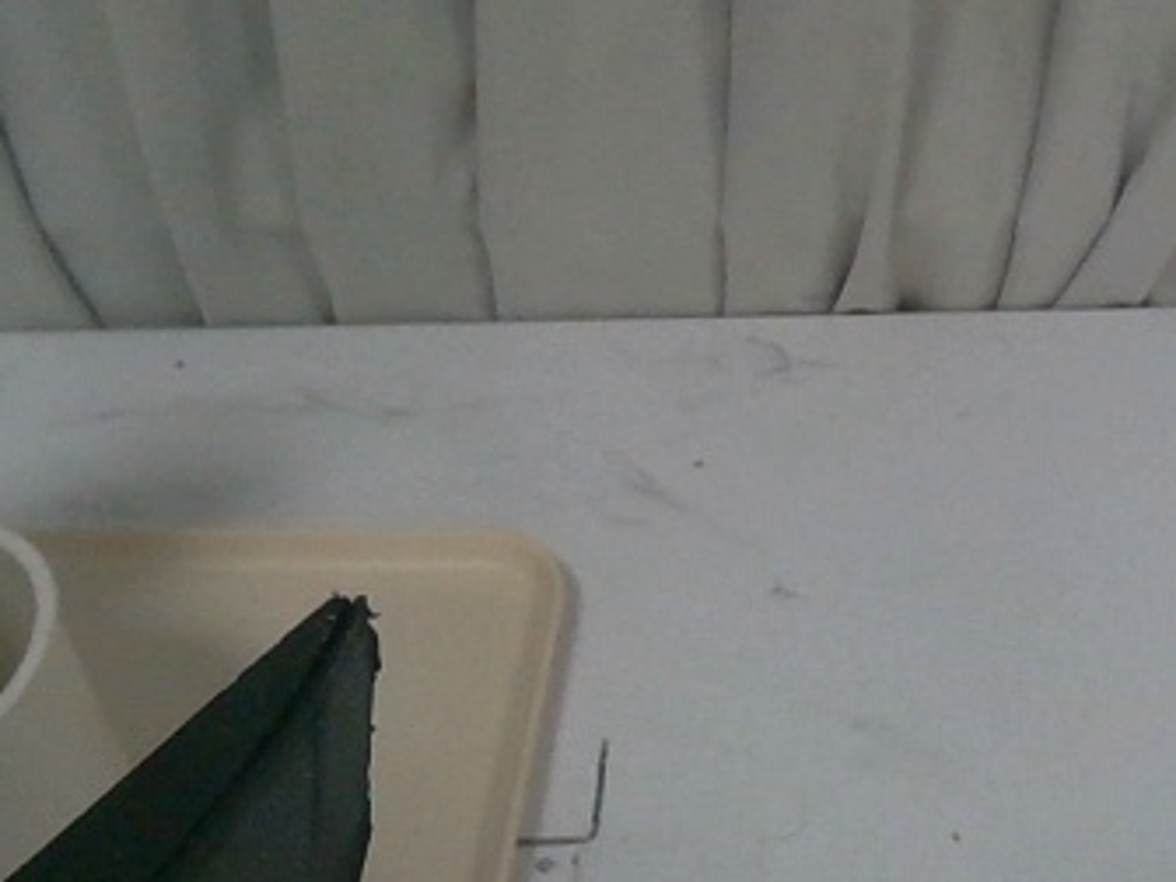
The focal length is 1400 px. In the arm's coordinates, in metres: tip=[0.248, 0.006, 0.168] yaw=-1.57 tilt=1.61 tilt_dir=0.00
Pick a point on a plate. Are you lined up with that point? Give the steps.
Plate: pixel (474, 838)
Going straight down, the gripper lands: below the image
Gap right in the image ≈ -0.096 m
Gap up in the image ≈ 0.197 m
Image right, in the arm's axes = (cos(yaw), sin(yaw)) = (cos(-1.57), sin(-1.57)) = (0.001, -1.000)
Image up, in the arm's axes = (-sin(yaw), cos(yaw)) = (1.000, 0.001)
Move = gap right × image right + gap up × image up = -0.096 × (0.001, -1.000) + 0.197 × (1.000, 0.001) = (0.197, 0.096) m
Goal = tip + move = (0.248, 0.006) + (0.197, 0.096) = (0.445, 0.102) m
Distance to move = √(0.197² + 0.096²) = 0.219 m
Lined up (within 0.02 m)? 0.219 ≥ 0.02, so no
